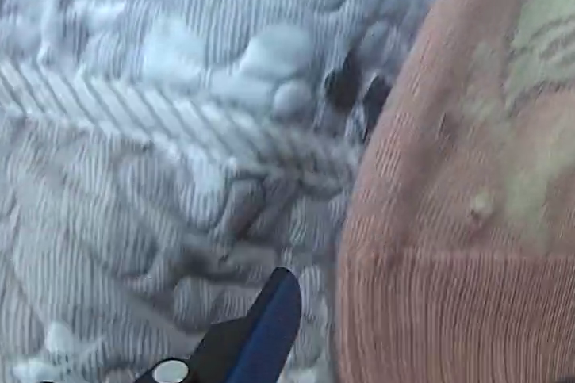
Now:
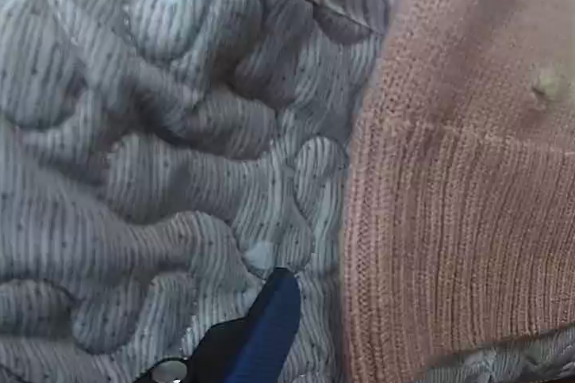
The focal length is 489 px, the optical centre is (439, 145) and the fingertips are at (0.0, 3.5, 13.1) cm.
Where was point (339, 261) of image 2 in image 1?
[337, 352]
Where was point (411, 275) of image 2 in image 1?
[391, 360]
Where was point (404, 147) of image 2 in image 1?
[372, 271]
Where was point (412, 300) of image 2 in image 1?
[394, 378]
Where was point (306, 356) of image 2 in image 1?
out of view
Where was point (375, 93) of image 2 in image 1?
[348, 235]
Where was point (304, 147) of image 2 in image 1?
[302, 273]
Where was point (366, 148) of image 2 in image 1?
[345, 273]
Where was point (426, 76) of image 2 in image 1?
[382, 220]
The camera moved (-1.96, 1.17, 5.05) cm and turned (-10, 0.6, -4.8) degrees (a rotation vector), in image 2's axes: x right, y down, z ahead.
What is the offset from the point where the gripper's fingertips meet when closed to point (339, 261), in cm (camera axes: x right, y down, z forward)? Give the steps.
Match in image 1: (337, 352)
Lens distortion: too large to triangulate
Depth ~ 12.5 cm
Right of the camera = (x - centre x) * depth / focal length = (339 - 439) * 12.5 / 489 = -2.6 cm
Down from the camera = (y - centre y) * depth / focal length = (261 - 145) * 12.5 / 489 = 3.0 cm
From the fingertips = (right, down, depth) - fingertips = (-2.6, 3.0, 12.5) - (0.0, 3.5, 13.1) = (-2.6, -0.5, -0.6) cm
Between the fingers? maybe
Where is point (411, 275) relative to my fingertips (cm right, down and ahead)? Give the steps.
Match in image 1: (391, 360)
Lens distortion: too large to triangulate
Depth ~ 13.7 cm
Right of the camera = (x - centre x) * depth / focal length = (411 - 439) * 13.7 / 489 = -0.8 cm
Down from the camera = (y - centre y) * depth / focal length = (275 - 145) * 13.7 / 489 = 3.6 cm
From the fingertips = (right, down, depth) - fingertips = (-0.8, 3.6, 13.7) - (0.0, 3.5, 13.1) = (-0.8, 0.1, 0.6) cm
Between the fingers? maybe
